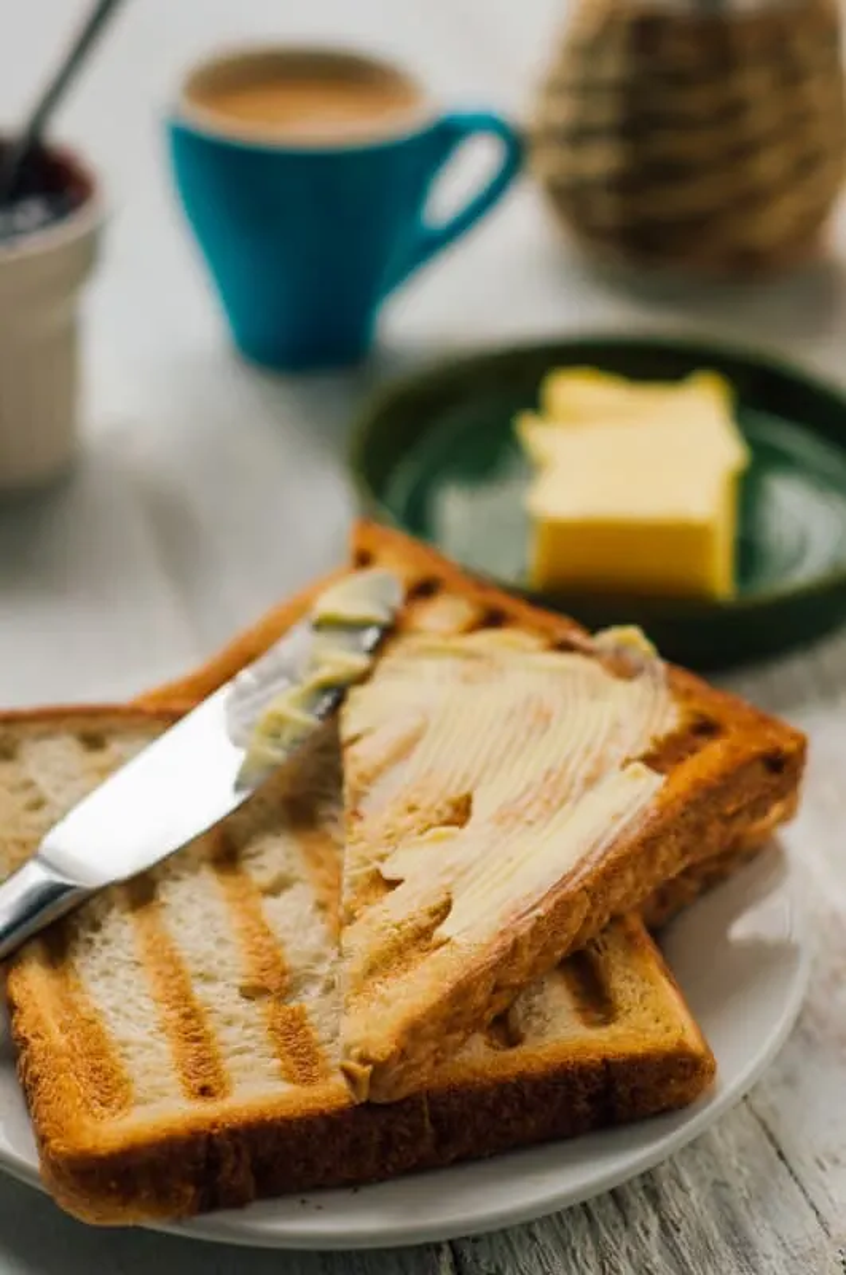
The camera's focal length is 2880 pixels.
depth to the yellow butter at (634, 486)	58.9 cm
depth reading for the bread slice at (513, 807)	46.1 cm
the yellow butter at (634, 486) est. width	4.7 cm
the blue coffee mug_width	7.6 cm
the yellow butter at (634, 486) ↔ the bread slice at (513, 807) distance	14.4 cm
